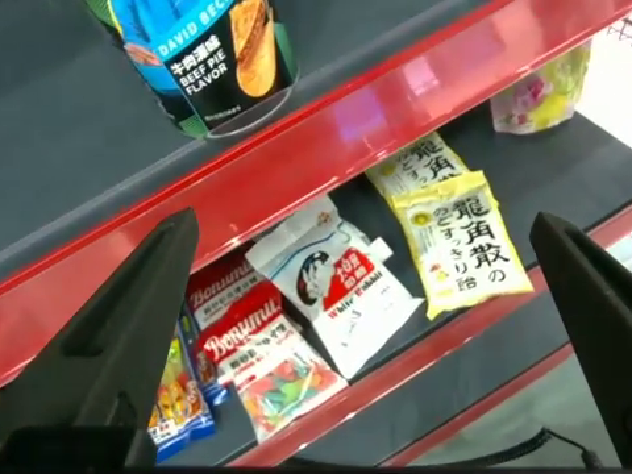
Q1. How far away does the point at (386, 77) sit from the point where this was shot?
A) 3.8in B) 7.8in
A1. B) 7.8in

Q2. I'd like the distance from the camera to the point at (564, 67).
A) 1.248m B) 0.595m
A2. B) 0.595m

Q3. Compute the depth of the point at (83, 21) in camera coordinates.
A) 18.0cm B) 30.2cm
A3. B) 30.2cm

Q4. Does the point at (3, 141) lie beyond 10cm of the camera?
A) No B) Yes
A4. B) Yes

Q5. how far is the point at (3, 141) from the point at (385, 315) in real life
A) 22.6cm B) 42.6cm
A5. B) 42.6cm

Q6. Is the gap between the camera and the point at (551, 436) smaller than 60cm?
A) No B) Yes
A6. A) No

